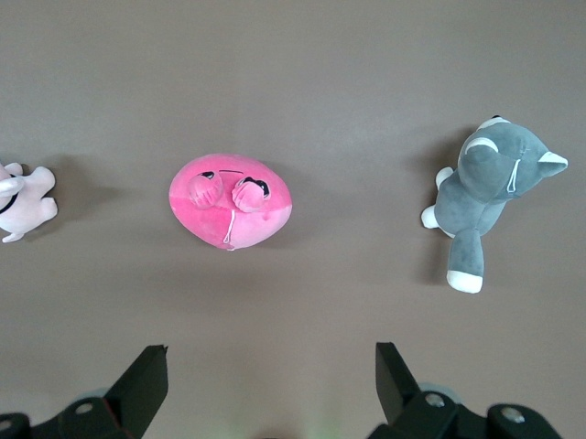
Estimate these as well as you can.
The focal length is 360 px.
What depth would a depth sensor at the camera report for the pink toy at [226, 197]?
0.489m

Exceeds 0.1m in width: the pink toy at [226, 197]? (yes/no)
yes

